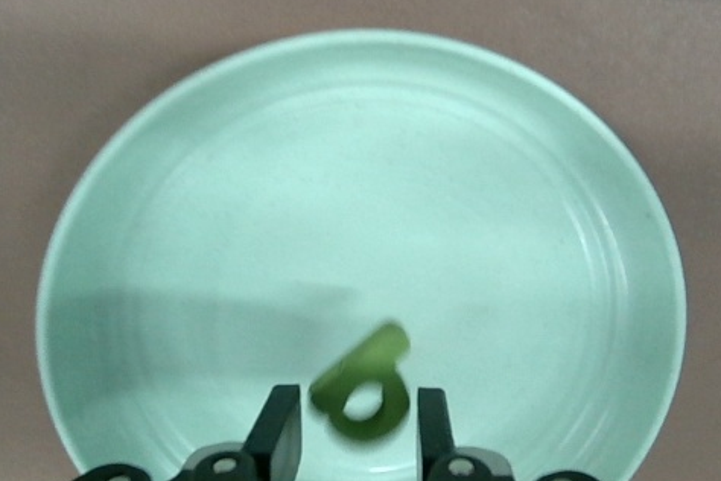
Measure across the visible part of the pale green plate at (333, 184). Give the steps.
Real size ~ 18.6 cm
Edge pixels: (47, 253), (678, 261)
Size in pixels = sqrt((678 - 47)**2 + (261 - 253)**2) = 631 px
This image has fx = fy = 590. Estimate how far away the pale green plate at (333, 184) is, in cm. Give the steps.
Depth = focal length * real size / size in pixels = 590 * 18.6 / 631 = 17.4 cm
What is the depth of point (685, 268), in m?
0.212
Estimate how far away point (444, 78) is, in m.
0.176
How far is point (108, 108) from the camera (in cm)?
18.2
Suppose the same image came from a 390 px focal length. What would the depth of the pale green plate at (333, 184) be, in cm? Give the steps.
Depth = focal length * real size / size in pixels = 390 * 18.6 / 631 = 11.5 cm
